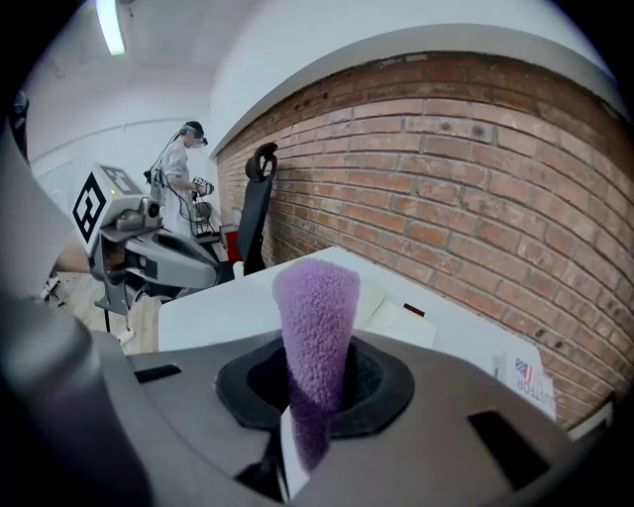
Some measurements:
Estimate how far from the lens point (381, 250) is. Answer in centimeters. 47.7 centimeters.
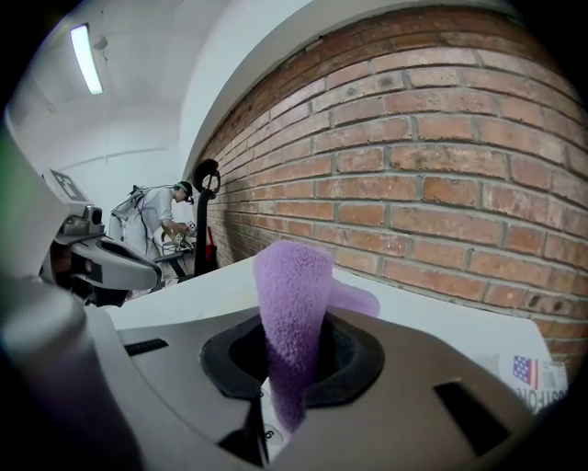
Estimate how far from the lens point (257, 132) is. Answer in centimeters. 48.5 centimeters.
